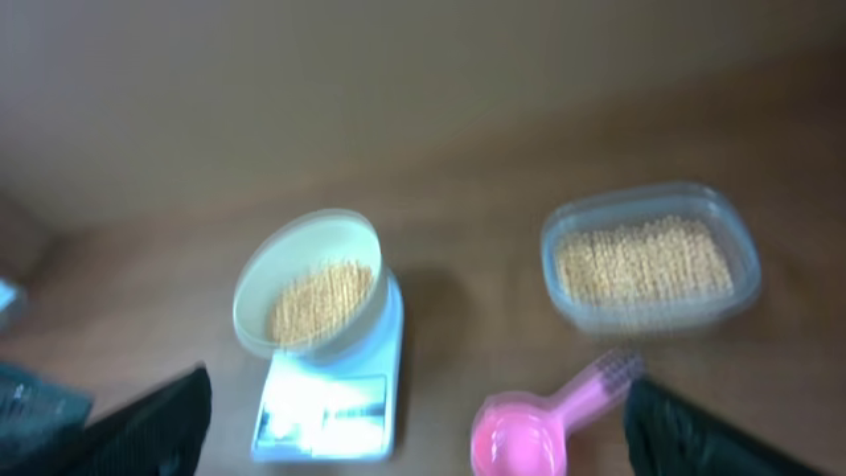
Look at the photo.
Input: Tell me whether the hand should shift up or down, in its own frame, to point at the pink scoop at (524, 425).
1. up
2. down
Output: 2
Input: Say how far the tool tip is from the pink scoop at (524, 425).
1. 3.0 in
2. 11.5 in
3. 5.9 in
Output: 2
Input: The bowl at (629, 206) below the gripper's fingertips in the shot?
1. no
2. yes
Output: 1
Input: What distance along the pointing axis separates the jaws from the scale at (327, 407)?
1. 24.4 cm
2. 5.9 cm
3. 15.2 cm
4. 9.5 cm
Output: 1
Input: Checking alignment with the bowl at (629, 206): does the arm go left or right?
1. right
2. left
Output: 1
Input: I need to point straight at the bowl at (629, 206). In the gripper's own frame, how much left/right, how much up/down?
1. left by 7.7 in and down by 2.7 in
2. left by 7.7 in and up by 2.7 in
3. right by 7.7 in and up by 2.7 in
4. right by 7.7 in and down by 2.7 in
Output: 4
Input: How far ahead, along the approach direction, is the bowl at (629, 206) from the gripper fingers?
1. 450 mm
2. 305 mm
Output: 2
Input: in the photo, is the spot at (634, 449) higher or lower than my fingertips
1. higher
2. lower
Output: 2
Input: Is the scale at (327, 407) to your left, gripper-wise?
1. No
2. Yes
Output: 2
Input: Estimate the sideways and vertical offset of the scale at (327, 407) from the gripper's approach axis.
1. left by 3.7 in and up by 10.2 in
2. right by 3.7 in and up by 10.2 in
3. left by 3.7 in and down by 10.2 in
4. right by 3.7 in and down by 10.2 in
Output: 3
